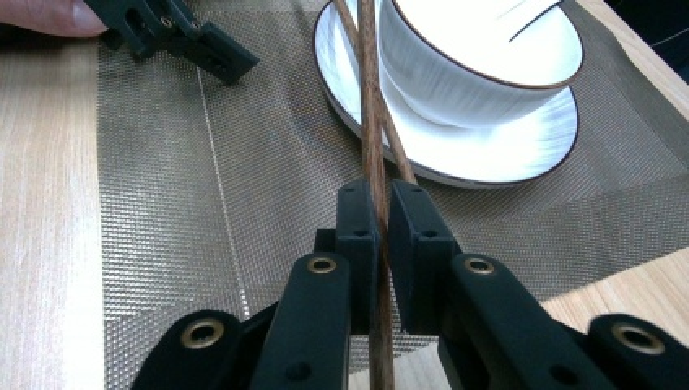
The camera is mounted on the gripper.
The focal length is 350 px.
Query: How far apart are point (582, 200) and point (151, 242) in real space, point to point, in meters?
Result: Approximately 0.263 m.
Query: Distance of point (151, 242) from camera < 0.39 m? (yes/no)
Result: Yes.
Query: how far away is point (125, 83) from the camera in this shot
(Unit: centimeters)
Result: Approximately 20.6 cm.
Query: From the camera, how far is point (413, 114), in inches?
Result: Approximately 9.1 in.
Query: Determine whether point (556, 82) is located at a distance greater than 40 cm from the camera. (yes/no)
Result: No.
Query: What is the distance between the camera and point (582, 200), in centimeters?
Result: Approximately 23.7 cm.
